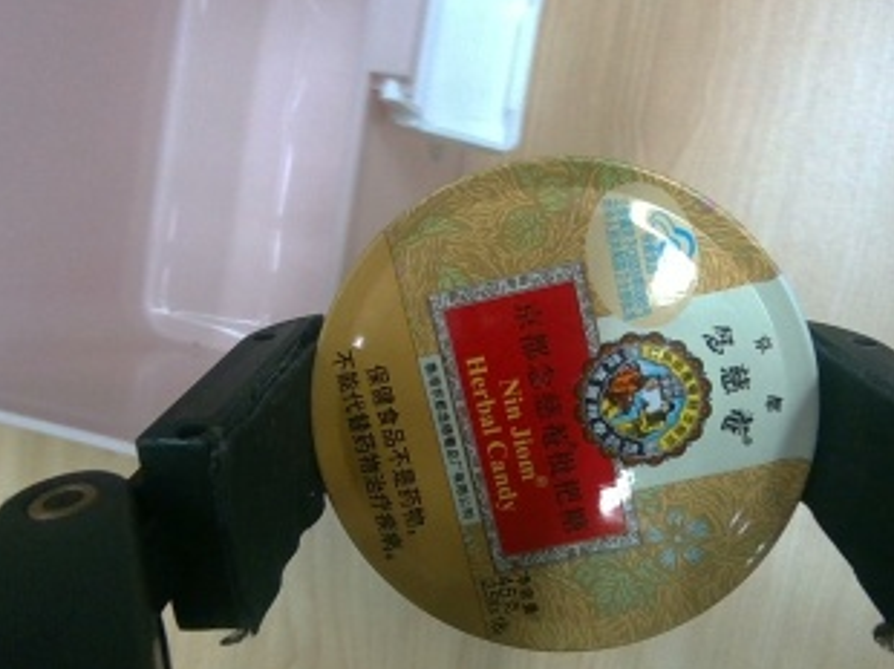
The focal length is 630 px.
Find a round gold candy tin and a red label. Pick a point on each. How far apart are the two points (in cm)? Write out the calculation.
Round gold candy tin: at (566, 379), depth ≈ 8.3 cm
Red label: at (520, 341), depth ≈ 8.3 cm
Offset in the image plane ≈ 0.8 cm
Depth offset = 8.3 - 8.3 = 0.0 cm
Straight-line distance = sqrt(offset in the image plane^2 + depth offset^2) = sqrt(0.8^2 + 0.0^2) = 0.8 cm
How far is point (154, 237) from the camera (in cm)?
27.8
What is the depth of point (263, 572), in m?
0.07
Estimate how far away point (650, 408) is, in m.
0.08
